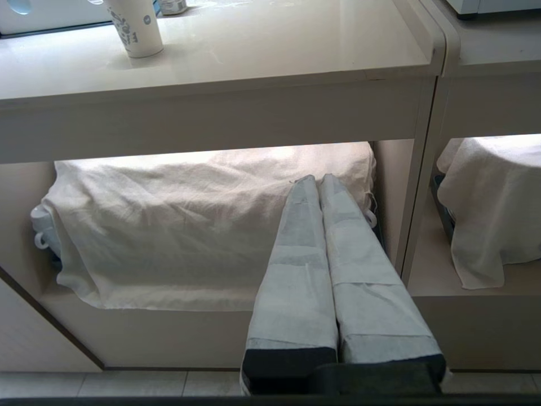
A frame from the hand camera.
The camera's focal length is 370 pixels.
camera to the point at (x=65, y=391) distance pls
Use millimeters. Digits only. 1128
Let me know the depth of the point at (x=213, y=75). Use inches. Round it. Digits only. 18
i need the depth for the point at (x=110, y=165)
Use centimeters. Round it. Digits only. 85
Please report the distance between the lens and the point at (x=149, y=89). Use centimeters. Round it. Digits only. 46
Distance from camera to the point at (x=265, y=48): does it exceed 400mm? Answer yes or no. yes
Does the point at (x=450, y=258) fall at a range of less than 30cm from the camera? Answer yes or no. no
